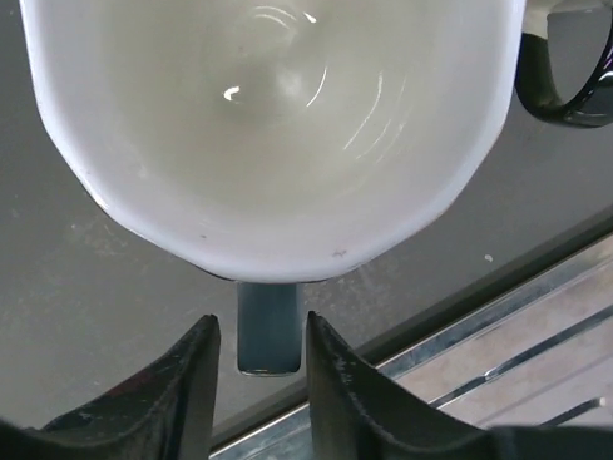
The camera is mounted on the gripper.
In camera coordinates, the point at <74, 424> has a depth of 6.6cm.
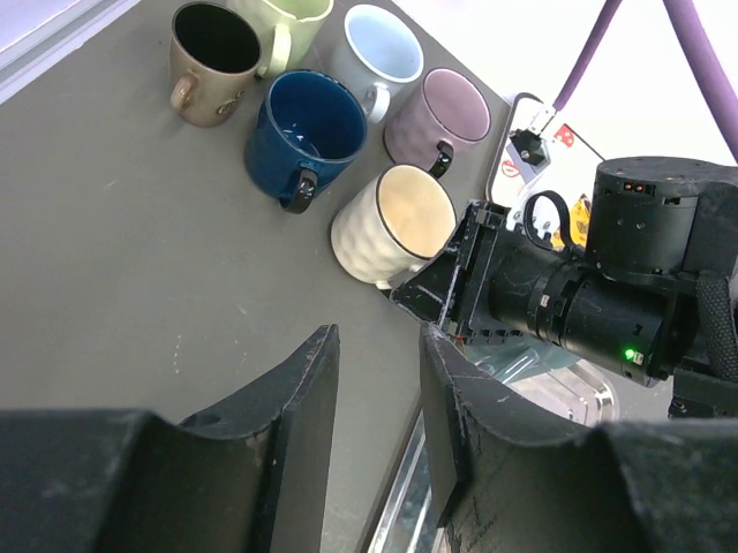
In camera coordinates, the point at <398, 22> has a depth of 44.2cm.
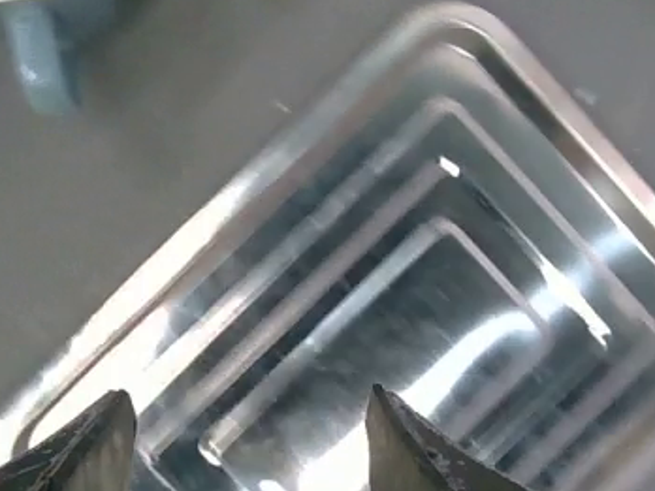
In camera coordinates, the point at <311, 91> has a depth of 38.4cm.
